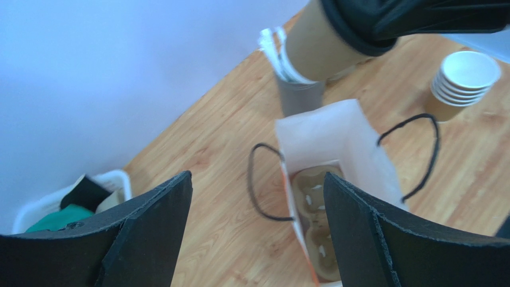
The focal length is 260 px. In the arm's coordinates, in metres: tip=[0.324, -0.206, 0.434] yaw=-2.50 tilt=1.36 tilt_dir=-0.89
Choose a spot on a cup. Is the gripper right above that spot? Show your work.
Cup: pixel (320, 44)
Spot straight below the gripper: (300, 252)
Offset right in the image ≈ 0.050 m
Offset up in the image ≈ 0.131 m
Image right, in the arm's axes = (cos(yaw), sin(yaw)) = (cos(-2.50), sin(-2.50)) = (-0.801, -0.598)
Image up, in the arm's axes = (-sin(yaw), cos(yaw)) = (0.598, -0.801)
Move = offset right * image right + offset up * image up = 0.050 * (-0.801, -0.598) + 0.131 * (0.598, -0.801) = (0.038, -0.135) m
Goal = tip + move = (0.324, -0.206) + (0.038, -0.135) = (0.362, -0.341) m
Distance to move = sqrt(0.038^2 + (-0.135)^2) = 0.140 m
Lined up (within 0.02 m)? 0.140 >= 0.02, so no
